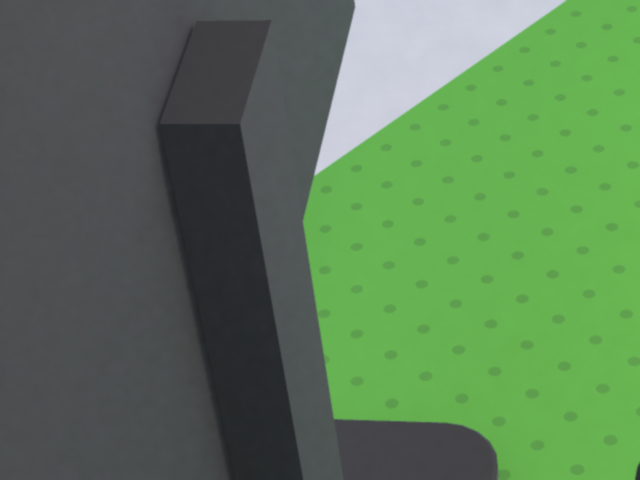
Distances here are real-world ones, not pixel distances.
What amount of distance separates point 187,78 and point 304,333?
0.12m

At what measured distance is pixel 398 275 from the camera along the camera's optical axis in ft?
2.98

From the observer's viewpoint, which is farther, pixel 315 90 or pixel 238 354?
pixel 315 90

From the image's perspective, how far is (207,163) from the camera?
56.0 cm

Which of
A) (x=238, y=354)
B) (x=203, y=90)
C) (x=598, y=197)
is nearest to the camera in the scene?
(x=203, y=90)

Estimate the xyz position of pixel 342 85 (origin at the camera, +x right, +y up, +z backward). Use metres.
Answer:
(0.032, 0.217, -2.572)

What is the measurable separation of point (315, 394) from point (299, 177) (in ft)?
0.42

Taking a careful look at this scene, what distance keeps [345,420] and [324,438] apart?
137 mm

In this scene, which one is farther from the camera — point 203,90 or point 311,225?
point 311,225

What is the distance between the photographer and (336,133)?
2.49 m

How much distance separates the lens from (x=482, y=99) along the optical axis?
1.01 meters

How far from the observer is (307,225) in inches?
37.31

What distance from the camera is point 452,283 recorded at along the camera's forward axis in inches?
35.47

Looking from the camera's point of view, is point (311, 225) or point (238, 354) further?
point (311, 225)

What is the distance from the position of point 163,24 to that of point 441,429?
1.021ft

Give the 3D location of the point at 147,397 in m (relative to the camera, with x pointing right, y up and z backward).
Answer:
(-0.052, -0.047, -0.549)

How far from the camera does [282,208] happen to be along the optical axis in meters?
0.61

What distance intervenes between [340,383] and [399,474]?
74 mm

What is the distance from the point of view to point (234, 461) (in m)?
0.65

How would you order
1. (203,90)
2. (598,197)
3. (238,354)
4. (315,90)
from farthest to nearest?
(598,197)
(315,90)
(238,354)
(203,90)

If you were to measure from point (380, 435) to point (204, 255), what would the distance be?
25.2 centimetres

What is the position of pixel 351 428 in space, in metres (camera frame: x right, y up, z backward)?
(0.014, -0.085, -0.820)

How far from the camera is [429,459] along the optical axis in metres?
0.80
